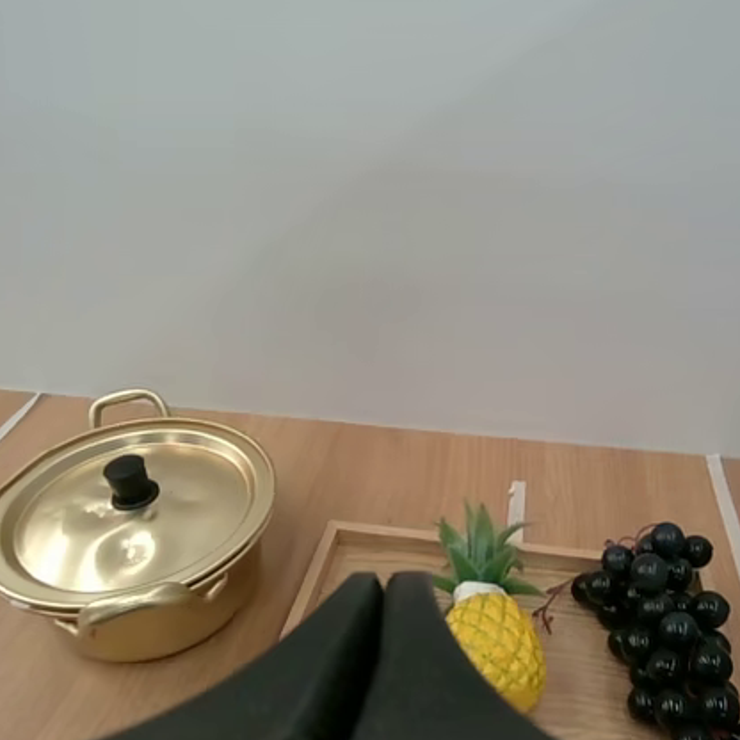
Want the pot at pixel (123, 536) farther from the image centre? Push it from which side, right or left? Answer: right
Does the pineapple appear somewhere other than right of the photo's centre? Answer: no
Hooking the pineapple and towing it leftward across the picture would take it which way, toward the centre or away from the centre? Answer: toward the centre
